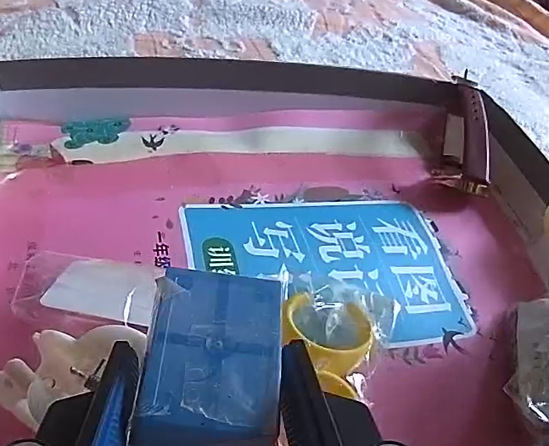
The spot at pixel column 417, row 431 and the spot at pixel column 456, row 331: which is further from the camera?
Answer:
The spot at pixel column 456, row 331
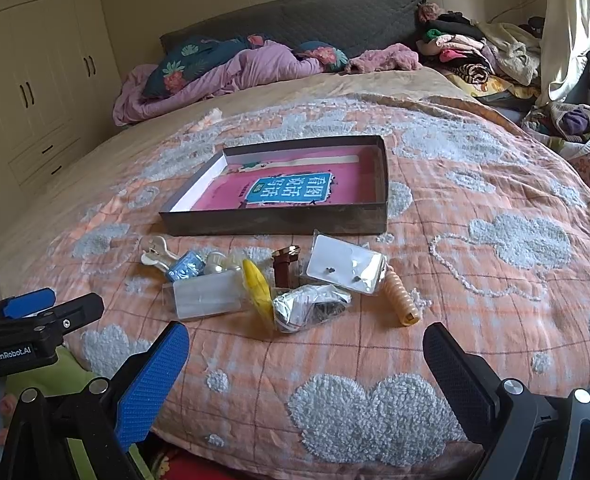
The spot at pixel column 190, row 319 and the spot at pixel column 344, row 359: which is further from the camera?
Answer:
The spot at pixel column 190, row 319
